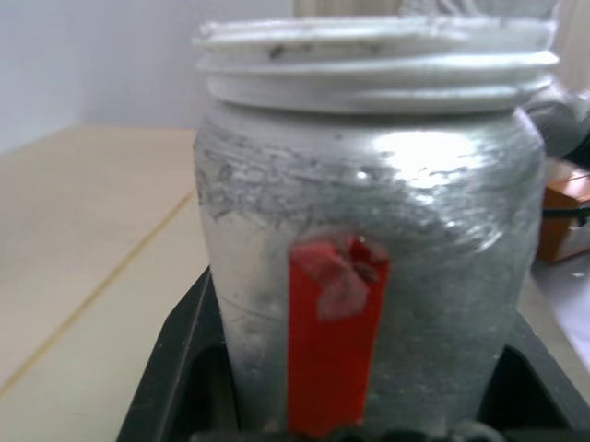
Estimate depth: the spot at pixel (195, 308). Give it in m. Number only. 0.068
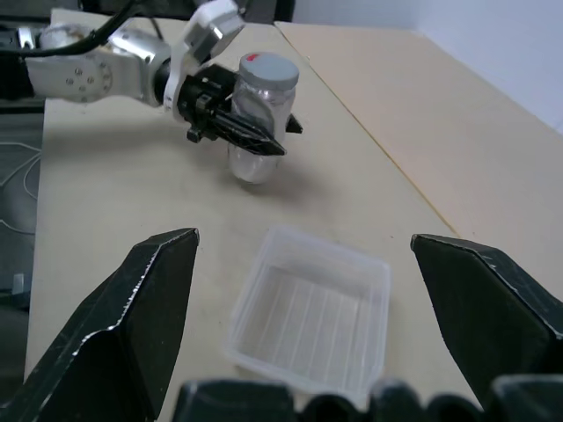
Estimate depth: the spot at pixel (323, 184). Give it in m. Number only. 0.405
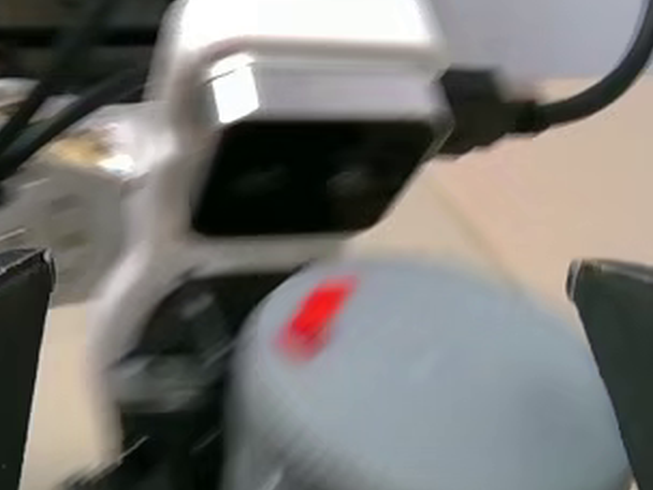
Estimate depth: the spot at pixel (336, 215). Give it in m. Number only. 0.168
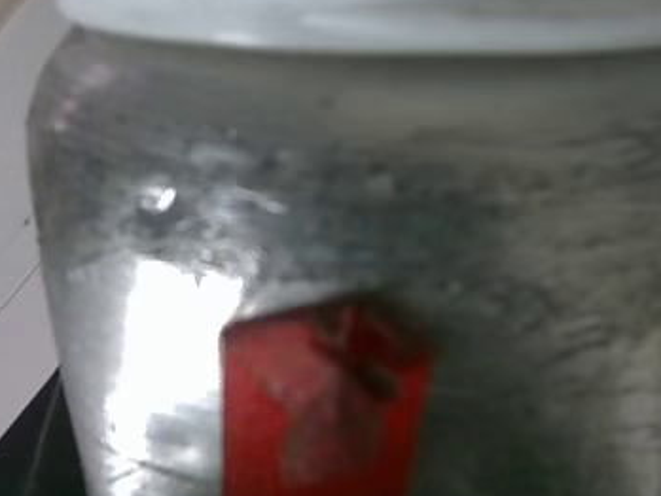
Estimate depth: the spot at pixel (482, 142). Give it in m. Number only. 0.057
